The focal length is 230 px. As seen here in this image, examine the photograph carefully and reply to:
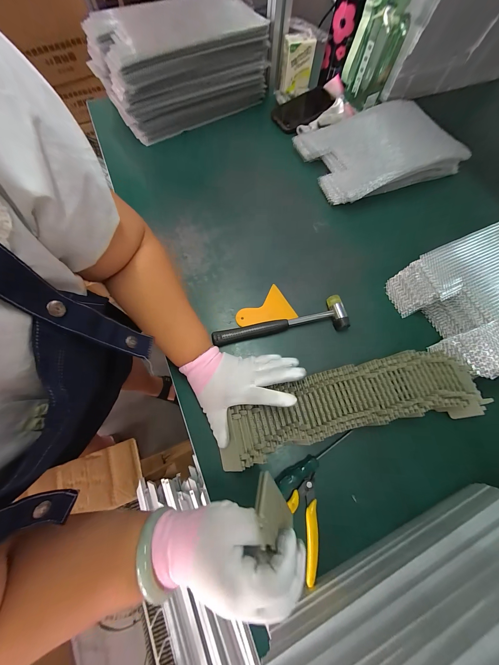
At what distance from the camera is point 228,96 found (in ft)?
1.79

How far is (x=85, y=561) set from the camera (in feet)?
0.76

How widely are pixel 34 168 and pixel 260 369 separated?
0.29 meters

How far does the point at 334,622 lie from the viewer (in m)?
0.24

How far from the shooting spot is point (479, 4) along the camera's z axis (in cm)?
49.4

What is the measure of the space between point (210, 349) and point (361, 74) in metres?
0.73

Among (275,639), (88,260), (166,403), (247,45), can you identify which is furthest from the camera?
(166,403)

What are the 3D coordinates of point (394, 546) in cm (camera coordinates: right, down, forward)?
(18.4, 27.3, 29.3)

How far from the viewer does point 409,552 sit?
0.28 m

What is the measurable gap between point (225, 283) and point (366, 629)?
18.28 inches

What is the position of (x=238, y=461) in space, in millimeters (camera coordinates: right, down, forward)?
(-14, 176, 314)

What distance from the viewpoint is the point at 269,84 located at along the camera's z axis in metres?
0.58

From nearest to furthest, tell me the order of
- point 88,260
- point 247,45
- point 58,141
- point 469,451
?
point 58,141 < point 88,260 < point 469,451 < point 247,45

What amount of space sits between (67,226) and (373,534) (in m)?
0.50

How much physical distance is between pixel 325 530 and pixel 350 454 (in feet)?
0.40

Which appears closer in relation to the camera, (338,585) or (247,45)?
(338,585)

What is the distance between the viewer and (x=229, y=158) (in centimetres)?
57.6

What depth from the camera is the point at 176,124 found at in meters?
0.54

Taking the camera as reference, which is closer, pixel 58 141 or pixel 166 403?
pixel 58 141

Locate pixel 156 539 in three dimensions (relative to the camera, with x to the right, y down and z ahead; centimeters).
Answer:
(-9.0, 20.0, 22.3)

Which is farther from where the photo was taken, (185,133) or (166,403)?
(166,403)

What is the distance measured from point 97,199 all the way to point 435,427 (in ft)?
1.85

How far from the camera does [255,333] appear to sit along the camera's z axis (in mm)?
393
